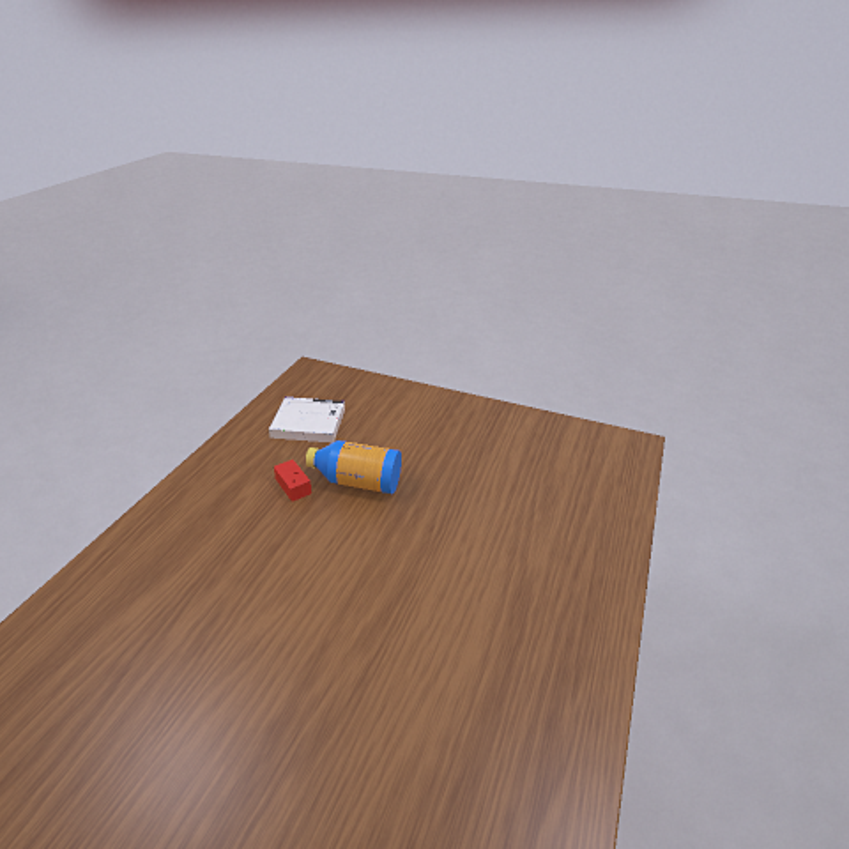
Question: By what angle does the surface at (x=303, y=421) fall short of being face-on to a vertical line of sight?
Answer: approx. 1 degree

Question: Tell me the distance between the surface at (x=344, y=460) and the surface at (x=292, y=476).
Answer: approx. 8 cm

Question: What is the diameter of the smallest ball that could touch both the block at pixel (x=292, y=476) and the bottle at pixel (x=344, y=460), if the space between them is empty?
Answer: approx. 1 cm

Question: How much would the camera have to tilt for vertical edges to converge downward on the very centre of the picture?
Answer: approx. 54 degrees

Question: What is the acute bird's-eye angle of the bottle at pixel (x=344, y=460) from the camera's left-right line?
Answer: approx. 13 degrees

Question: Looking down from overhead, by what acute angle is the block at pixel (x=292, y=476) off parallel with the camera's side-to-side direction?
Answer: approx. 55 degrees

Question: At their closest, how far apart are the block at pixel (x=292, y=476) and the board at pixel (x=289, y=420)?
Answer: approx. 8 cm

